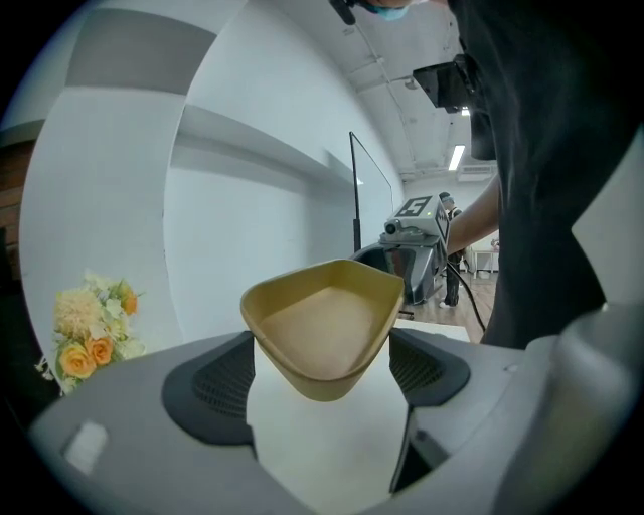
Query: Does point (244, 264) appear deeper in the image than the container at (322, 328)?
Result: yes
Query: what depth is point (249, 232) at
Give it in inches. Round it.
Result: around 24 in
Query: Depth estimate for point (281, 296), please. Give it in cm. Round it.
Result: around 12 cm
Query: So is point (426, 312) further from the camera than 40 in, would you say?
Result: yes
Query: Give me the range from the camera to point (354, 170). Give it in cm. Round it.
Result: around 79 cm
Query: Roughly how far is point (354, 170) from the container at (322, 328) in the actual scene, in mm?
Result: around 898 mm
